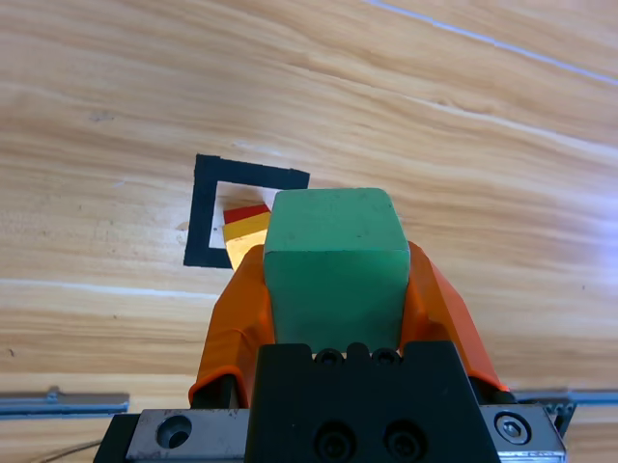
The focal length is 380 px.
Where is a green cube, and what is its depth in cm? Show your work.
Pixel: (335, 250)
Edges: (265, 271), (410, 268)
Span in the image = √((410 - 265)² + (271 - 268)²) = 145 px
Physical span ≈ 4.2 cm
Distance from the camera = focal length · physical span / span in the image = 380 · 4.2 / 145 = 11.0 cm
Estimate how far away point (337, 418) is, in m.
0.063
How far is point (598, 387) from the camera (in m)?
0.568
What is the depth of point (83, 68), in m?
0.287
